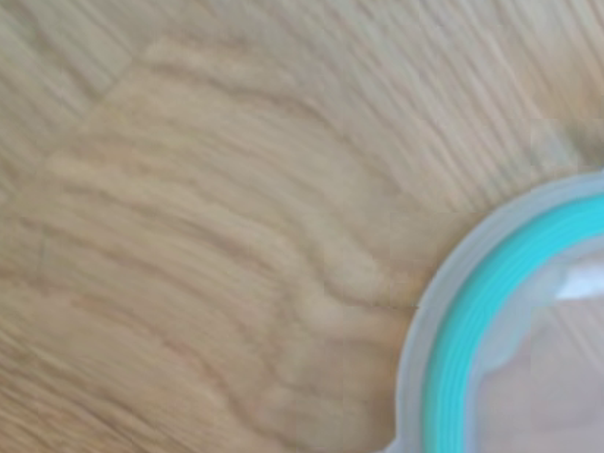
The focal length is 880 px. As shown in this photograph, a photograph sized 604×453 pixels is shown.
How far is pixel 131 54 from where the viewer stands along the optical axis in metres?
0.12

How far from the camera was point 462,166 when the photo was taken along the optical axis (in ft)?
0.46

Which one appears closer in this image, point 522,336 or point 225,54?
point 225,54

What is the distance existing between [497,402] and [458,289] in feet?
0.07

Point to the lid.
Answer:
(461,337)

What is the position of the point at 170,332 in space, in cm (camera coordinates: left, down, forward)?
(1.9, 1.6, 13.3)

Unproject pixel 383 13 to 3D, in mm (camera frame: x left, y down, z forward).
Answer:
(-12, -32, 131)

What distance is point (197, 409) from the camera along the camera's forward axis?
137mm

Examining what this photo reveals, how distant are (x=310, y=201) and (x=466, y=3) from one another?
0.04m

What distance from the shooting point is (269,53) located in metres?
0.13

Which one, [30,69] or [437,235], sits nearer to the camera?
[30,69]

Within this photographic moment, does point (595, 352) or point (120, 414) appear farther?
point (595, 352)

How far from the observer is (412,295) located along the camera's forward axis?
14.3cm

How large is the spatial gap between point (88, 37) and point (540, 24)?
70 mm

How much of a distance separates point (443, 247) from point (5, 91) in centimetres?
7.0

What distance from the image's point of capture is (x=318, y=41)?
0.13 m

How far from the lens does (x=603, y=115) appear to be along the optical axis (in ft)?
0.47

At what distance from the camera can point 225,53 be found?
0.13 m
